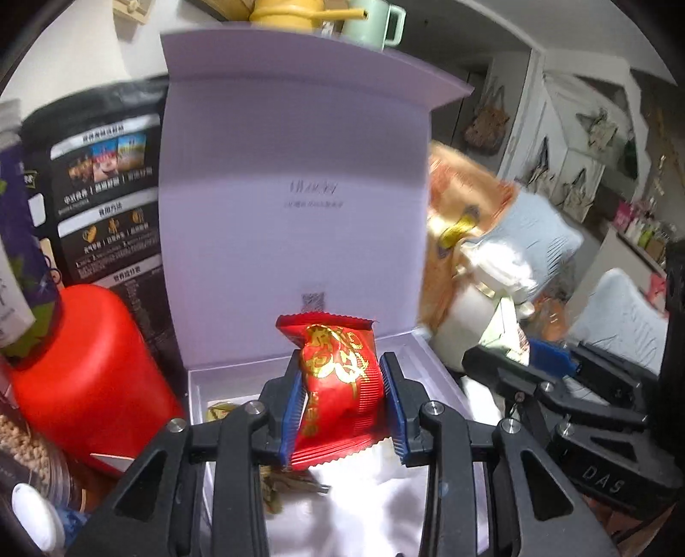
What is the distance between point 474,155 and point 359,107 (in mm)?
2277

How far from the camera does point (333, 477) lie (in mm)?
182

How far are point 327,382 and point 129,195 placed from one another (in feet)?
0.552

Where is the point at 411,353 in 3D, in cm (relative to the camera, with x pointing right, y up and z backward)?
(7.4, -6.7, -26.5)

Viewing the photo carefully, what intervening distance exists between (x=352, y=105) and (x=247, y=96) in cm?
8.0

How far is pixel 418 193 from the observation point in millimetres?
215

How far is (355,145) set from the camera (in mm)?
179

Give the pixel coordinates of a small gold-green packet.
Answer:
(223,414)

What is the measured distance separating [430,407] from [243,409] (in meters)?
0.060

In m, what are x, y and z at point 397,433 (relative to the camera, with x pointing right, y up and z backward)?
(0.018, -0.046, -0.074)

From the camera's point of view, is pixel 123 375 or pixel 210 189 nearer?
pixel 123 375

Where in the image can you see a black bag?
(99, 180)

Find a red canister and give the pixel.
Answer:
[81, 364]

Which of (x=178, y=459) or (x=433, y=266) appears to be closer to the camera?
(x=178, y=459)

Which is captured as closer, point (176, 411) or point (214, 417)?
point (176, 411)

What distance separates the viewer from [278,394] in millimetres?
85

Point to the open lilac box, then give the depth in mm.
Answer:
(296, 206), 177 mm

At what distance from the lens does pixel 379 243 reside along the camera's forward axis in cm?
21.4

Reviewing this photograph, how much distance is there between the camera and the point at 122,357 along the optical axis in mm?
91

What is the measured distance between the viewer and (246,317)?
0.613ft

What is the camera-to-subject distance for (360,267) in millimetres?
213
